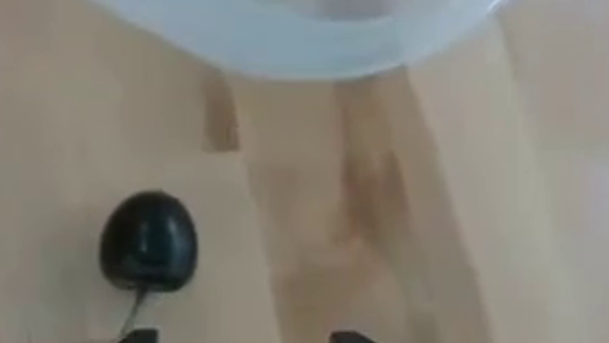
Checking: how far is the spot at <497, 93> from my camera right now, in cm?
22.7 cm
Could you estimate how far the spot at <225, 214> is from the camera, in cm?
19.0 cm
How far away does the spot at <216, 161> sit from the point where this was shot, in cm?
19.3 cm
Determine the distance from the spot at <20, 18> to the spot at <344, 159>. (Unit: cm)
9.6 cm
Give me the depth of the spot at <251, 247>. (Unit: cm)
19.0 cm
What's the camera depth reading for the spot at <269, 216>, in cm?
19.4 cm
